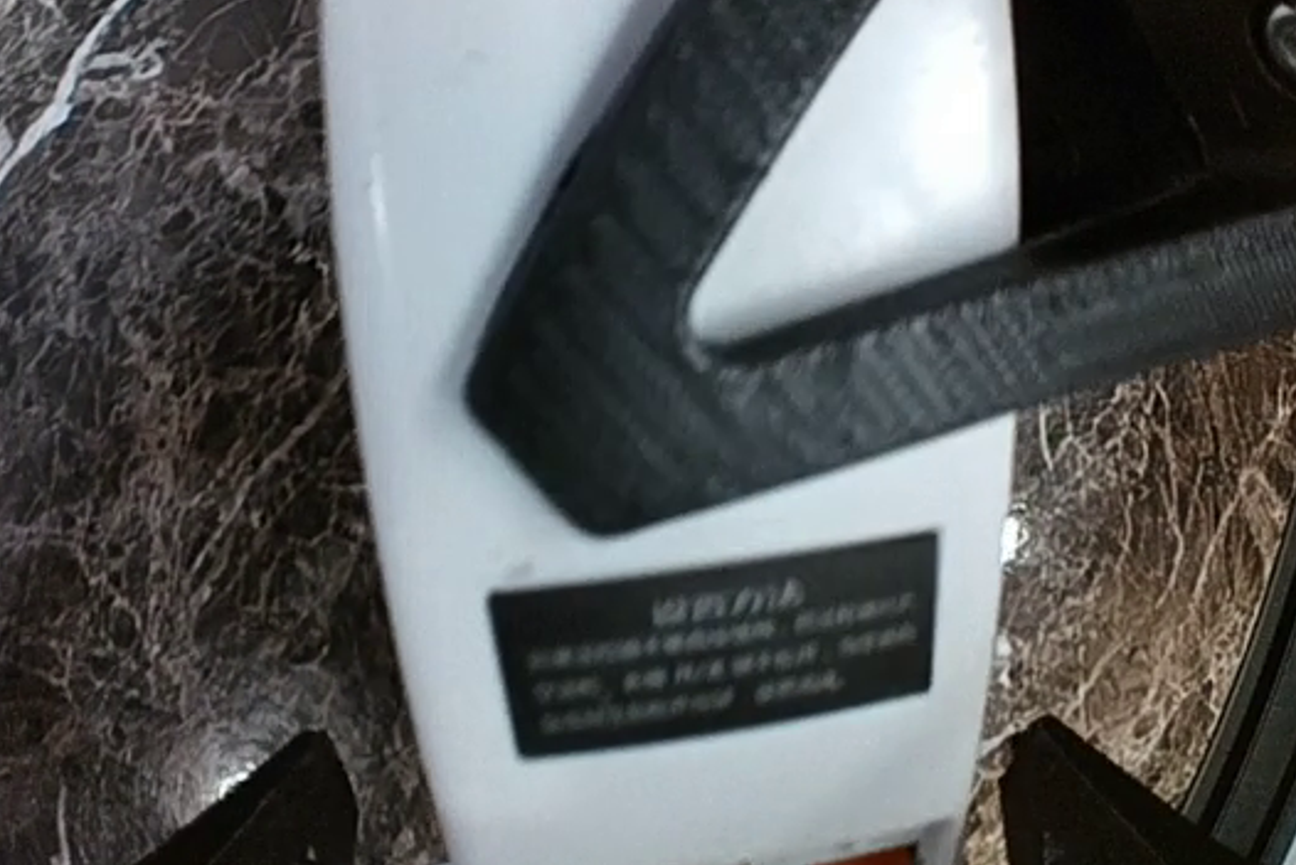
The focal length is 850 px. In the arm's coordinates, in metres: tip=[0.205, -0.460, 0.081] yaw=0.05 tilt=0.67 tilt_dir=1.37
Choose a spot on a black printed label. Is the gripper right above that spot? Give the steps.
Black printed label: at (696, 651)
Going straight down, the gripper lands at: (682, 781)
Error right in the picture ≈ -0.005 m
Error up in the picture ≈ 0.021 m
Picture right, in the arm's axes = (cos(yaw), sin(yaw)) = (cos(0.05), sin(0.05)) = (0.999, 0.050)
Picture up, in the arm's axes = (-sin(yaw), cos(yaw)) = (-0.050, 0.999)
Move = error right · picture right + error up · picture up = -0.005 · (0.999, 0.050) + 0.021 · (-0.050, 0.999) = (-0.006, 0.021) m
Target = tip + move = (0.205, -0.460) + (-0.006, 0.021) = (0.199, -0.439) m
Length of the move = √((-0.006)² + 0.021²) = 0.022 m
Lined up (within 0.02 m)? 0.022 ≥ 0.02, so no
